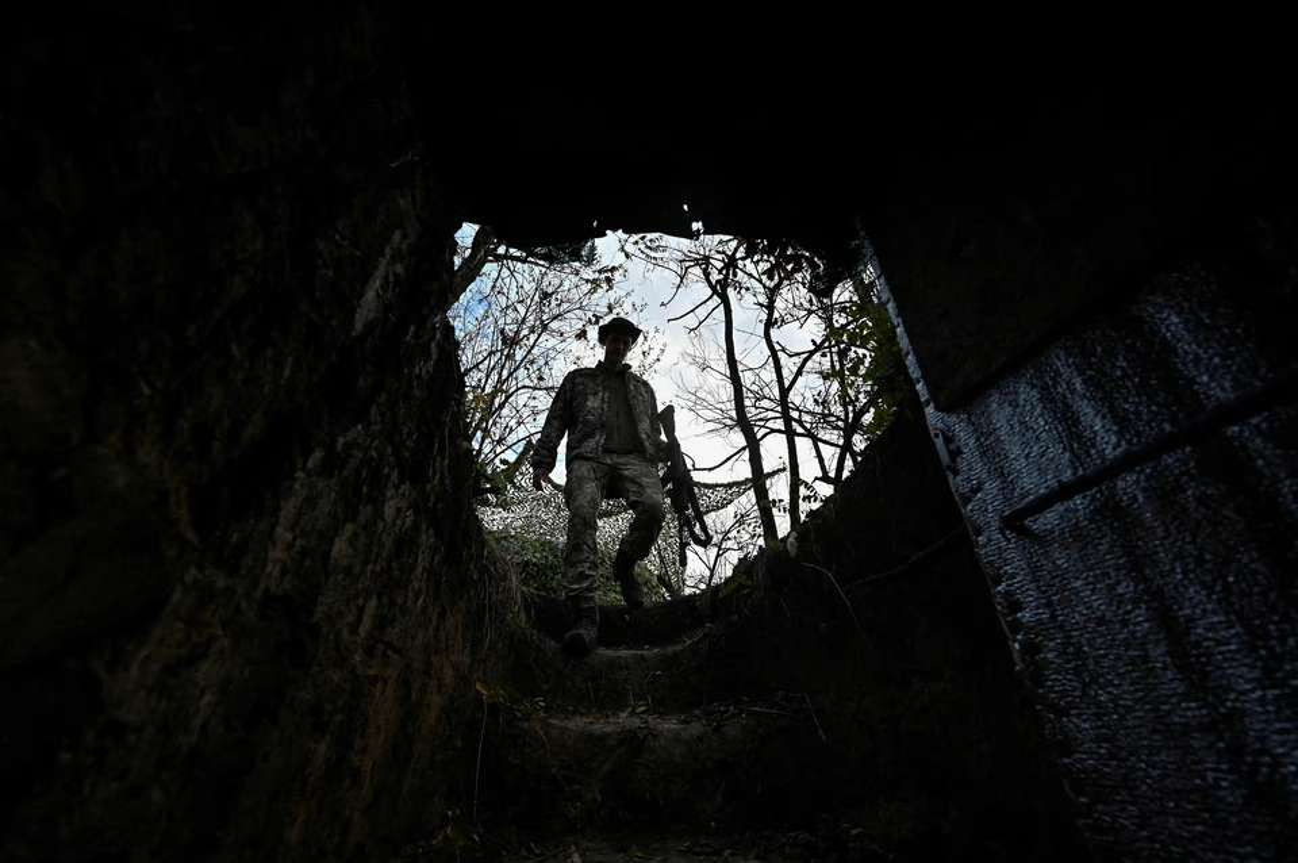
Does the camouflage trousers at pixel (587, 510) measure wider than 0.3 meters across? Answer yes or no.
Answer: Yes.
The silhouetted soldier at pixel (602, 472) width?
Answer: ~0.64 meters.
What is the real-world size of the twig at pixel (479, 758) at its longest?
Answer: ~0.39 meters.
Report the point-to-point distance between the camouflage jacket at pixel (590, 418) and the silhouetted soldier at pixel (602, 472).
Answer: ~0.29 meters.
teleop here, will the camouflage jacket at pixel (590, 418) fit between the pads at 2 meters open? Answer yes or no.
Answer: Yes.
